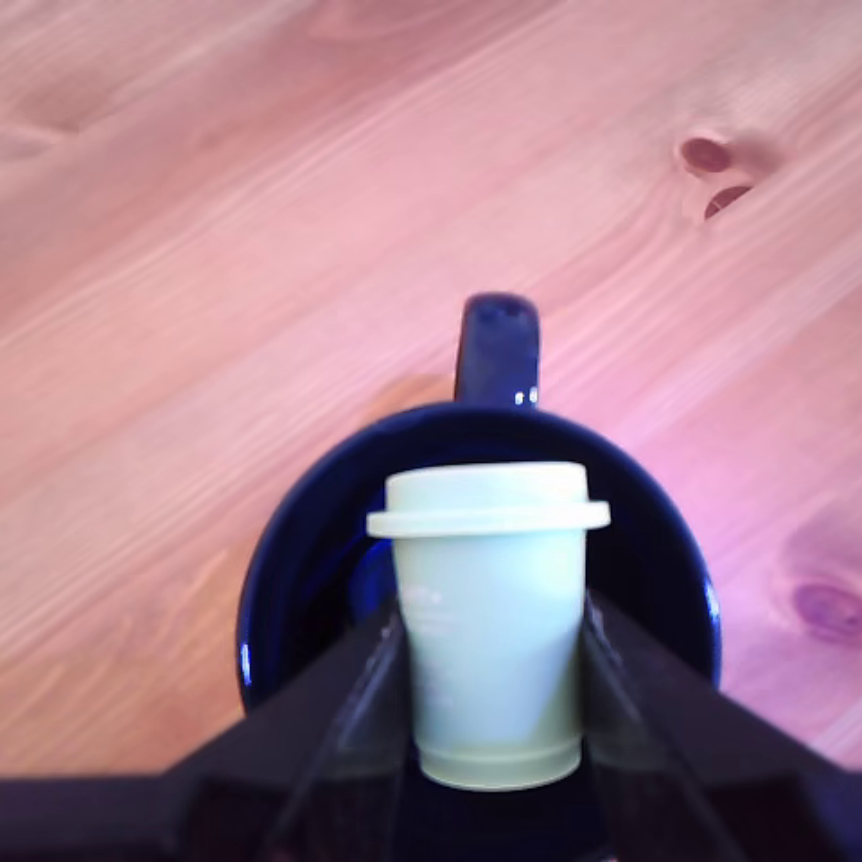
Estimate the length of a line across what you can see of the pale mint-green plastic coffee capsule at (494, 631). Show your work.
Actual size ≈ 4.3 cm
Opposite edges: (485, 463), (503, 790)
Size in pixels = √((503 − 485)² + (790 − 463)²) = 327 px
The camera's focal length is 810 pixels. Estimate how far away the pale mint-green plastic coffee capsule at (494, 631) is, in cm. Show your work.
Depth = focal length × actual size / size in pixels = 810 × 4.3 / 327 = 10.7 cm
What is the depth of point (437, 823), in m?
0.14
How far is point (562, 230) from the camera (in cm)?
26.1
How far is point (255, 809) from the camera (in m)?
0.06
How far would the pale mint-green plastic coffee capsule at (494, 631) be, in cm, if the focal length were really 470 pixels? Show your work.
Depth = focal length × actual size / size in pixels = 470 × 4.3 / 327 = 6.2 cm
